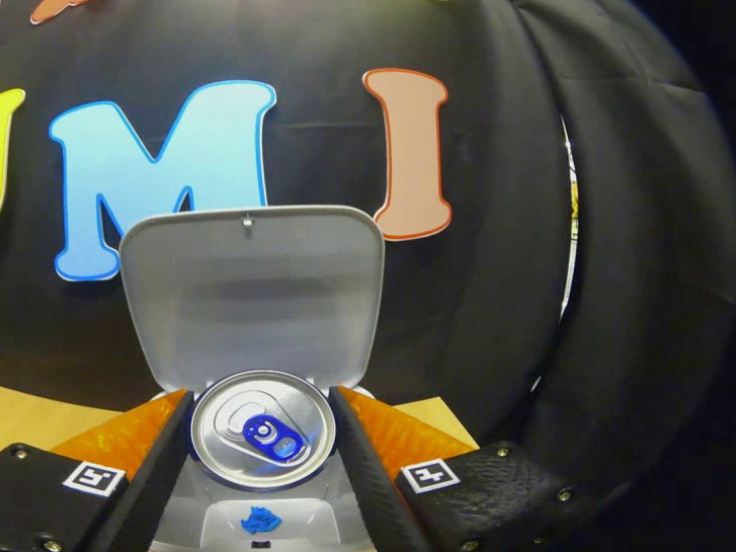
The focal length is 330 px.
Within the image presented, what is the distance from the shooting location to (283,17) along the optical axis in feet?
1.164

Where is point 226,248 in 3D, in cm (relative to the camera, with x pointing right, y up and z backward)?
(-9.5, 2.1, -20.3)

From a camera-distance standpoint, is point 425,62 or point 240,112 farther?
point 425,62

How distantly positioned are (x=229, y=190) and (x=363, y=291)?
0.265m

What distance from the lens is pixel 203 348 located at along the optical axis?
9.28 inches

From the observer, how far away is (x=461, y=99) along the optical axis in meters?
0.490

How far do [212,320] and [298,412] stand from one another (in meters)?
0.143

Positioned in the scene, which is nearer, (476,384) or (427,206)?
(427,206)

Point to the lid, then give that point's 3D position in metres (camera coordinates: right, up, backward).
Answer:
(252, 292), at (-0.083, -0.014, -0.224)

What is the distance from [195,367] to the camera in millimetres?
242

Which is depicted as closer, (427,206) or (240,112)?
(240,112)

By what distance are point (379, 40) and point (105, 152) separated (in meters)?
0.492

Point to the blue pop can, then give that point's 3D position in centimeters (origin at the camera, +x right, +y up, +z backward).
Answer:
(262, 429), at (-3.6, -6.9, -10.9)

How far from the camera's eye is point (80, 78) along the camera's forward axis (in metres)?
0.257

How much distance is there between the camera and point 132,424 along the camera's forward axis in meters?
0.084

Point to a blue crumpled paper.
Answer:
[261, 521]

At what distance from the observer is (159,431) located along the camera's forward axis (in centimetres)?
8.6

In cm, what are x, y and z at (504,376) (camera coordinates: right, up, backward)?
(33.9, -25.8, -67.8)

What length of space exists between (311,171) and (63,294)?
45.5 centimetres

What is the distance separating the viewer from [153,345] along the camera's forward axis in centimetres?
22.1
